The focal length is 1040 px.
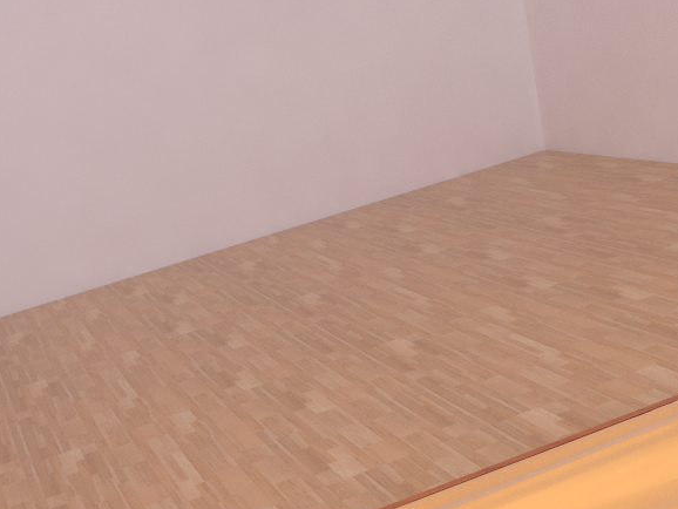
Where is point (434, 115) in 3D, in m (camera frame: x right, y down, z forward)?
(0.51, -0.74, 5.75)

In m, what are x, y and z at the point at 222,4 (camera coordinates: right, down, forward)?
(-0.58, -1.23, 5.20)

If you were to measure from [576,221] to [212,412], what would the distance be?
1.98 m

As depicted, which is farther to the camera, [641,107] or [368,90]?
[368,90]

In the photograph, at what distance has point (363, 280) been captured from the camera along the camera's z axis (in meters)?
4.28

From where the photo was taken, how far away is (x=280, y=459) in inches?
110

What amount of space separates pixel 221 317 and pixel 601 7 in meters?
2.51

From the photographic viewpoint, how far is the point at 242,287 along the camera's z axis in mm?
4568

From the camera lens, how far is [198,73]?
17.1 ft

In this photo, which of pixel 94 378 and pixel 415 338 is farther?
pixel 94 378

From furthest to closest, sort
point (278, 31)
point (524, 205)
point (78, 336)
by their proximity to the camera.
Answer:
point (278, 31), point (524, 205), point (78, 336)

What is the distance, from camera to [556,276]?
383 centimetres

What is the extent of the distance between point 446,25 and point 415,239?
151cm

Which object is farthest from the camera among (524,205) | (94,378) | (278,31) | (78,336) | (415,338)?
(278,31)

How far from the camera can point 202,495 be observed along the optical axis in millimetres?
2662

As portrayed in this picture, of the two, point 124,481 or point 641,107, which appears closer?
point 124,481

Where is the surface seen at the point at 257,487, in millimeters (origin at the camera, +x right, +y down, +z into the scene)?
(-209, 602, 2649)

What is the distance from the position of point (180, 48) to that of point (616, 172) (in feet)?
7.18

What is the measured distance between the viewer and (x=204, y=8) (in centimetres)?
516

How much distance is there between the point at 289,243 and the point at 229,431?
223 cm

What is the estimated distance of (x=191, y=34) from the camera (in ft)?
16.9

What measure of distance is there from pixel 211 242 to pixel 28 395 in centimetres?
179

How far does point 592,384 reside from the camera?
9.42ft
